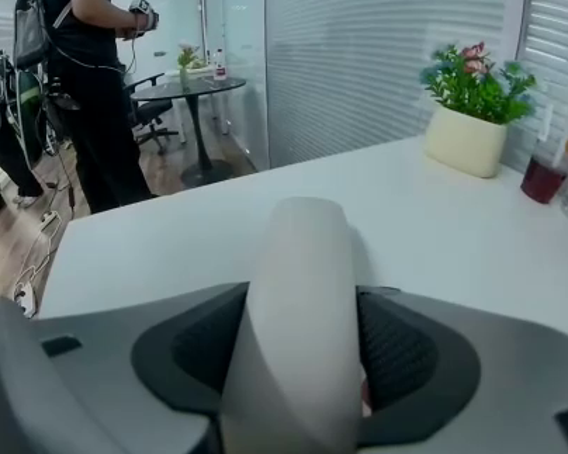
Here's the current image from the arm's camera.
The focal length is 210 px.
How far away from the viewer does the surface at 225,132 sit? A rough figure will do. 2.4 meters
How far is the surface at 191,35 from me, looking through this camera? A rough figure will do. 2.5 meters
between the surface at 205,174 and the surface at 409,224 which is further from camera The surface at 205,174
What's the depth of the surface at 224,141 in this frame? A rough figure will do. 2.2 meters
For the log: distance between the surface at 191,35 and the surface at 224,141? A rough figure will do. 2.4 meters
Tell me how far it is between the surface at 139,271 and the surface at 205,174. A rough figure will do. 1.7 meters
